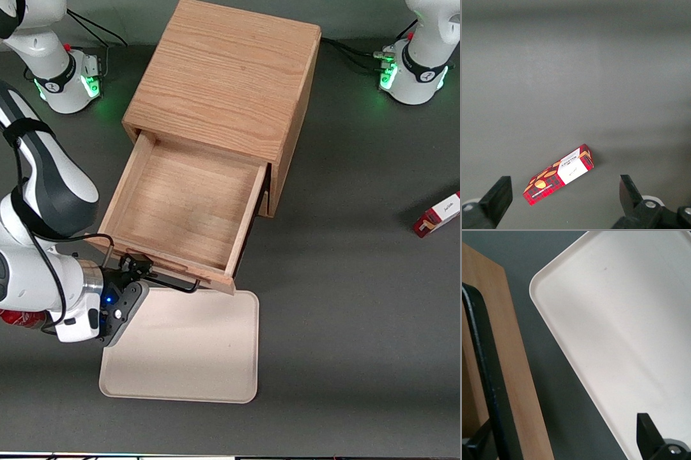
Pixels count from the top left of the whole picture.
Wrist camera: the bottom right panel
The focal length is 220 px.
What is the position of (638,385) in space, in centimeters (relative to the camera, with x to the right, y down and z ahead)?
(9.8, 6.3, 34.8)

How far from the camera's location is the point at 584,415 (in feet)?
1.234

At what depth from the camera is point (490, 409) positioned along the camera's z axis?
0.118 metres

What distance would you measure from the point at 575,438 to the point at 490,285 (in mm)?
282

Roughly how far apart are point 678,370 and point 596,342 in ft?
0.439

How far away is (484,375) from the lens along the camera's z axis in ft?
0.397

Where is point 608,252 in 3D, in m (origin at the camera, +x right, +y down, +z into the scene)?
(0.054, -0.156, 0.367)

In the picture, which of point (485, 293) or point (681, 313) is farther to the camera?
point (681, 313)

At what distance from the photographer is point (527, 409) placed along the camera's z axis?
0.701 ft

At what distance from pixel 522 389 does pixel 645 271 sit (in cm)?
26.4

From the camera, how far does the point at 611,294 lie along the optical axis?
365 millimetres

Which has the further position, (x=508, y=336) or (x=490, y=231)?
(x=490, y=231)

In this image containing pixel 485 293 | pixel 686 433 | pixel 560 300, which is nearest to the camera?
pixel 485 293

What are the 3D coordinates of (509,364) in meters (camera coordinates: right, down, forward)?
(-0.063, 0.018, 0.211)

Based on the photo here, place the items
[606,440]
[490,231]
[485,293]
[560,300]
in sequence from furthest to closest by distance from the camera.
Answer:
[490,231] → [560,300] → [606,440] → [485,293]

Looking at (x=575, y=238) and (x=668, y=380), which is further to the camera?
(x=575, y=238)

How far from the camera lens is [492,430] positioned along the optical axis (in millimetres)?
119

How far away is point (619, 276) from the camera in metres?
0.361

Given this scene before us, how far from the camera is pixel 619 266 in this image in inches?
14.22

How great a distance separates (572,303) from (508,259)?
163 millimetres

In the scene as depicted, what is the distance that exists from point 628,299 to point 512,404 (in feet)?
0.811

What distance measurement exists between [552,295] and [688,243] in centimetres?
23.6

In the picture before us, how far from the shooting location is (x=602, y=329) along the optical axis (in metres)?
0.368
